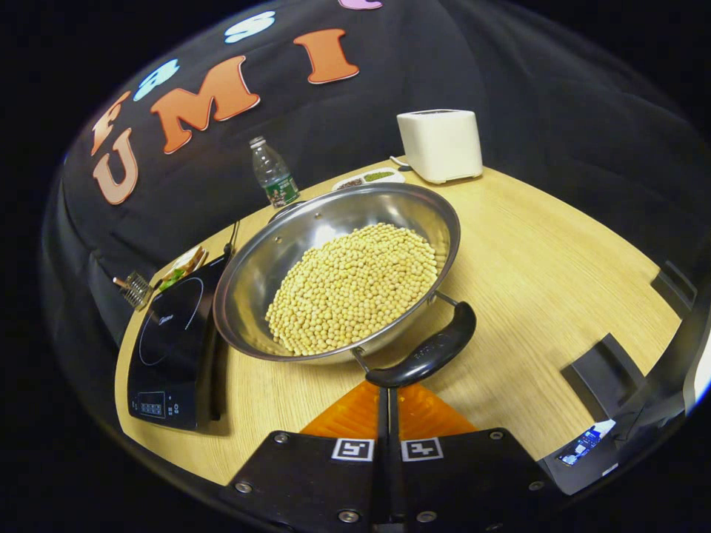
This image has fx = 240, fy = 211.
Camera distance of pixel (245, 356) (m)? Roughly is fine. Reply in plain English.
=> It's 0.25m away.
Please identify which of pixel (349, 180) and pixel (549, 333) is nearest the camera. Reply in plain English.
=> Pixel (549, 333) is the nearer one.
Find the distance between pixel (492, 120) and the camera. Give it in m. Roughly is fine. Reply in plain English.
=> Roughly 0.64m.
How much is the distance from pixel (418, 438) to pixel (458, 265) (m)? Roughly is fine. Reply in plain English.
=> About 0.22m apart.
